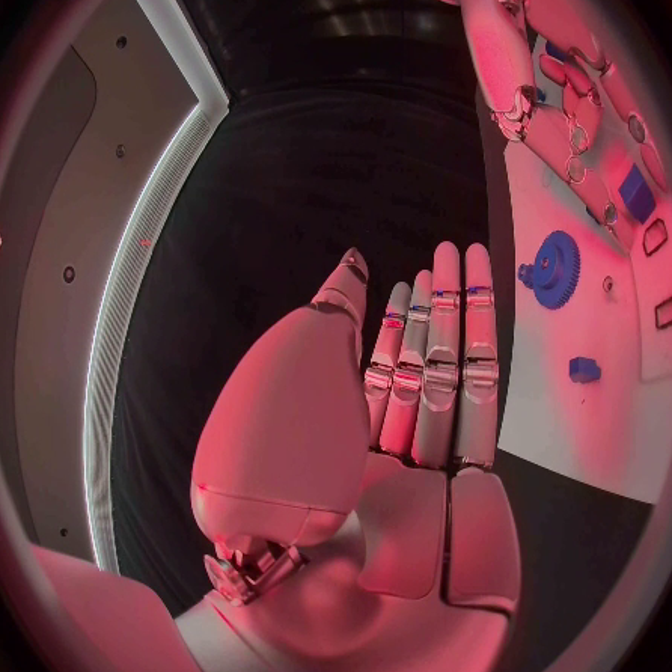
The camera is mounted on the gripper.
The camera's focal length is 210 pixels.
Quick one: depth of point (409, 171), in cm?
59.1 centimetres
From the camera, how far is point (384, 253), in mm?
571 millimetres
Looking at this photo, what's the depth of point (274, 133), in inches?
29.2 inches
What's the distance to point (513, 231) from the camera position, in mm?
219 millimetres
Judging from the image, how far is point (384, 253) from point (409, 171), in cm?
28.6 centimetres
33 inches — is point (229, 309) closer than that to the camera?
Yes
